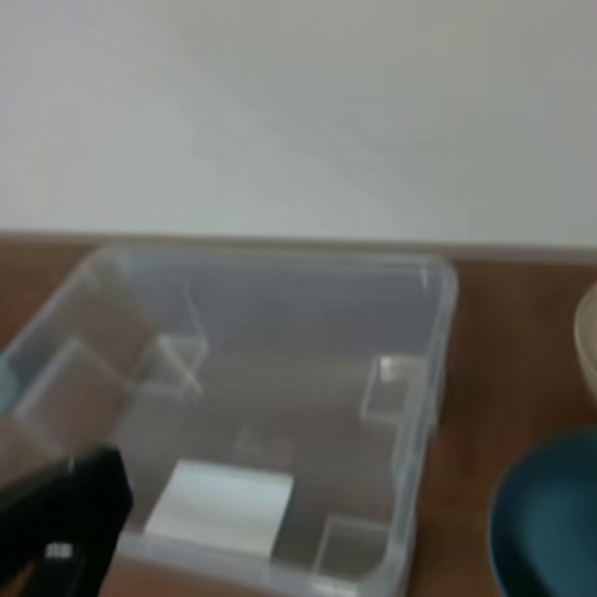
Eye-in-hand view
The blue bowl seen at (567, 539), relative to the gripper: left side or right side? right
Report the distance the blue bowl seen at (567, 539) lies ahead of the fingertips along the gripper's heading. 8.8 in
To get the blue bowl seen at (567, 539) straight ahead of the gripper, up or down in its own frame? down
